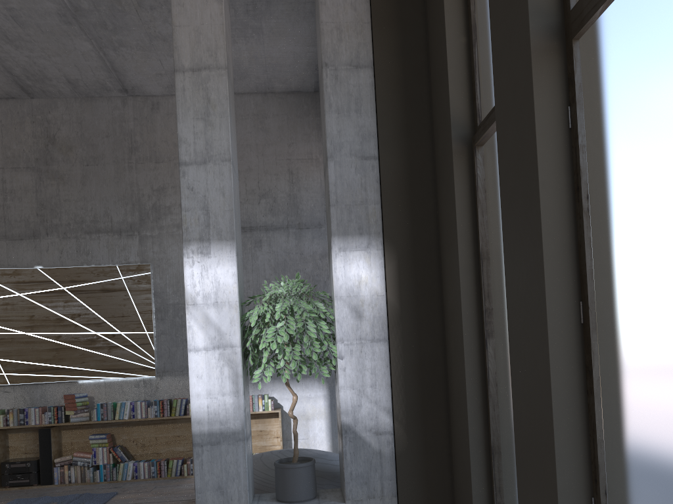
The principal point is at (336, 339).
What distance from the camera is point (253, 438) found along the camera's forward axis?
307 inches

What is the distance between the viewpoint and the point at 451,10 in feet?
13.4

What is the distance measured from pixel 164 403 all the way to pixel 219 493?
10.9 feet

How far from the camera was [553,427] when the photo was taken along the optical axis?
2665mm

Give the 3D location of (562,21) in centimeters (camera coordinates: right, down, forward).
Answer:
(106, -149, 271)

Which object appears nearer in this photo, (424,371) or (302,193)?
(424,371)

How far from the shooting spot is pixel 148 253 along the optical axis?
7.76 metres

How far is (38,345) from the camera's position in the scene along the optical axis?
7.54 m

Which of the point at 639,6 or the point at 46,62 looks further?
the point at 46,62

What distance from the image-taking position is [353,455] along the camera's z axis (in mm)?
4476

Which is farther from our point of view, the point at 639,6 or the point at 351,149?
the point at 351,149

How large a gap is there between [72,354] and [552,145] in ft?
22.1

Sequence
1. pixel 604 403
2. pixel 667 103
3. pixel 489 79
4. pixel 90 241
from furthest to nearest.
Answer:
pixel 90 241
pixel 489 79
pixel 604 403
pixel 667 103

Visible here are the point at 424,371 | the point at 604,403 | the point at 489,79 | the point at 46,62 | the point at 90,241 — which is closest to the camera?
the point at 604,403

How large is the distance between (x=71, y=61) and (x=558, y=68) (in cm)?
619

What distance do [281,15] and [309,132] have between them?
6.34ft

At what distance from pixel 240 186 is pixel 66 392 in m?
3.61

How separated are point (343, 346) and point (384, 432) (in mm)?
750

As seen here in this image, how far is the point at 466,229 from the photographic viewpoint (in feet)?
13.3

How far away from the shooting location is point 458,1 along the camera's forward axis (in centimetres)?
408

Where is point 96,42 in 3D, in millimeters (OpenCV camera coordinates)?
(-2679, -3311, 6428)

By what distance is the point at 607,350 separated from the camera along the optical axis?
8.33 feet

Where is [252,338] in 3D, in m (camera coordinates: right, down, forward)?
(-0.66, 0.00, 4.53)
